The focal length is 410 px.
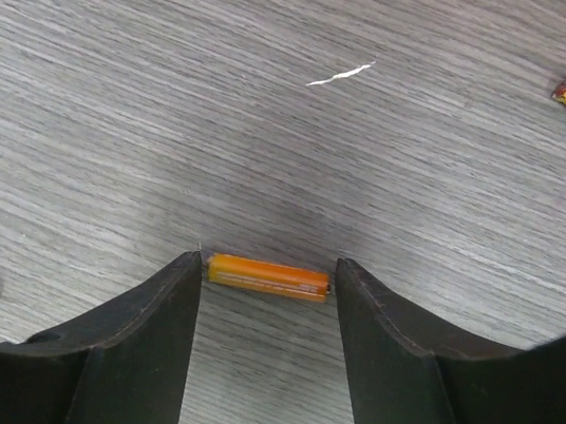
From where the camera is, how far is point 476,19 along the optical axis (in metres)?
0.151

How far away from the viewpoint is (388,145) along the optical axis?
15.1cm

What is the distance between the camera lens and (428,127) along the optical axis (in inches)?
5.95

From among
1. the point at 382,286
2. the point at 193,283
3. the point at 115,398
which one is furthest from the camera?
the point at 193,283

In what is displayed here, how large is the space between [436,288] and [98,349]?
0.122 metres

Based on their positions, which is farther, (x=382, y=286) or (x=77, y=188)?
(x=77, y=188)

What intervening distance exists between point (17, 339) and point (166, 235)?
0.069 metres

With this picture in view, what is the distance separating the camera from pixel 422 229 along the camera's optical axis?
0.152m

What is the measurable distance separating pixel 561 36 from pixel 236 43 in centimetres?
11.8

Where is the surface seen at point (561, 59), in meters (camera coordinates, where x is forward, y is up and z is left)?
(0.151, 0.055, -0.100)

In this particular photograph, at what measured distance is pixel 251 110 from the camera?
15.1 cm

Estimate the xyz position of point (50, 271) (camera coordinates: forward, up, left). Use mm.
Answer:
(151, -22, 87)

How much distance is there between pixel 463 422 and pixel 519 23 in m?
0.148

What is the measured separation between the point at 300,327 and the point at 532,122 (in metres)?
0.113

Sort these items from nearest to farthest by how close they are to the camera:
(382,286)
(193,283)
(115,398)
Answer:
1. (115,398)
2. (382,286)
3. (193,283)

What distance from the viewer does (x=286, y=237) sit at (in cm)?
15.1

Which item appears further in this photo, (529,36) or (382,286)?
(529,36)

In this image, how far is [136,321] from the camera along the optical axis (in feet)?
0.282

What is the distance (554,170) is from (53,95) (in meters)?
0.186

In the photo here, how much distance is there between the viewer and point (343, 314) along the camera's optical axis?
0.135 meters

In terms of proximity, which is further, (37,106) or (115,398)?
(37,106)

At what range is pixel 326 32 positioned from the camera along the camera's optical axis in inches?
5.93

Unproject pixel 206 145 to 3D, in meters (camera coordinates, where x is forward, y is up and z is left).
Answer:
(0.151, 0.024, 0.028)
